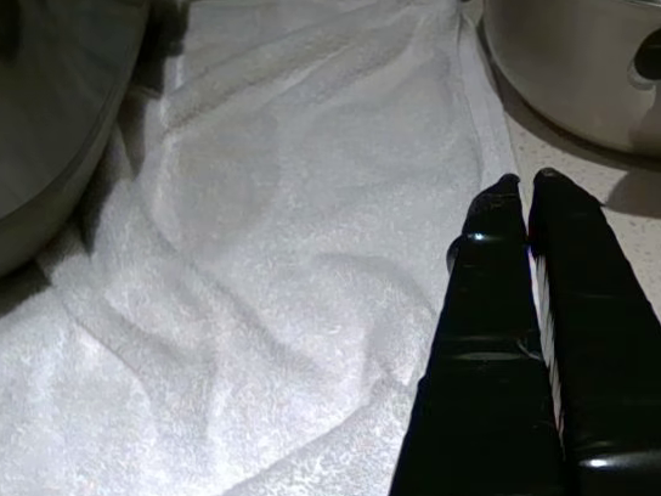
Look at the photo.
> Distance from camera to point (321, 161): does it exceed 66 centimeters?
No.
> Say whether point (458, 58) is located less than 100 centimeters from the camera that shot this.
Yes.
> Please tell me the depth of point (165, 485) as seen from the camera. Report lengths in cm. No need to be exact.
33
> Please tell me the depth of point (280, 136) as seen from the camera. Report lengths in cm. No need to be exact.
49
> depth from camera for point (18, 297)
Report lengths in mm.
415
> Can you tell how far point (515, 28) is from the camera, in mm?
426
